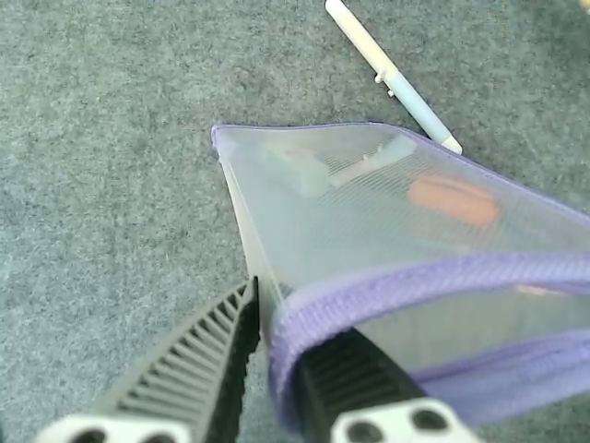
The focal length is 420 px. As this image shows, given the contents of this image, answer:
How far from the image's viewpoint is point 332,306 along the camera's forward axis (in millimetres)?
95

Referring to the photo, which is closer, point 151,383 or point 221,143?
point 151,383

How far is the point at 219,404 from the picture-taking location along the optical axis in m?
0.084

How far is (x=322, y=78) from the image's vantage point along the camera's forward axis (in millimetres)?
251

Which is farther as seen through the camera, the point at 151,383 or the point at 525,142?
the point at 525,142

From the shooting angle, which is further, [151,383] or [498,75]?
[498,75]

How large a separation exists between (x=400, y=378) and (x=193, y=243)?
173 mm

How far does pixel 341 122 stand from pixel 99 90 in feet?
0.465

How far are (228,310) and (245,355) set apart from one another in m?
0.013

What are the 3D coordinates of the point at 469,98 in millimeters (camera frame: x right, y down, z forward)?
(111, -73, 259)

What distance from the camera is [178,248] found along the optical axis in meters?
0.241

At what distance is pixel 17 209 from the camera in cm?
23.8

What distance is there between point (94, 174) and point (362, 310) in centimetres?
20.1

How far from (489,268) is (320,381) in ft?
0.149

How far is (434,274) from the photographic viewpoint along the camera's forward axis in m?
0.094

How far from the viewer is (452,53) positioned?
0.842ft

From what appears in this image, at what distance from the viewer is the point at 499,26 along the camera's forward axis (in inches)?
10.15

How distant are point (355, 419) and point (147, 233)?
0.628ft

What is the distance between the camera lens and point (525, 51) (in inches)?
10.24

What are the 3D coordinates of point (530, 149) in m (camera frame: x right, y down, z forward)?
(0.152, -0.043, 0.264)

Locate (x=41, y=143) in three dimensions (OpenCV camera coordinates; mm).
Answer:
(-140, -43, 241)
